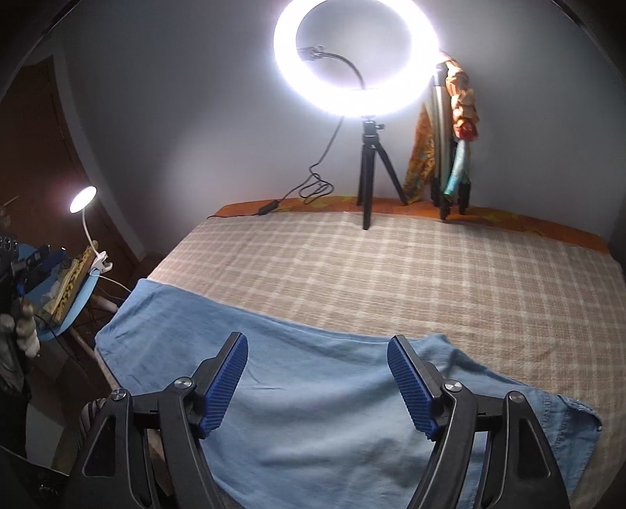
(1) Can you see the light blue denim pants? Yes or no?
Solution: Yes
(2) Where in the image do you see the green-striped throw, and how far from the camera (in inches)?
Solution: Not in view
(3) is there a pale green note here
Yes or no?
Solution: No
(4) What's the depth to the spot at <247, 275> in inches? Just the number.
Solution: 17.1
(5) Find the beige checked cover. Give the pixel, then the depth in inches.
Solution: <430, 281>, 12.8 inches
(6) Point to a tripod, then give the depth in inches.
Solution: <368, 176>, 16.4 inches
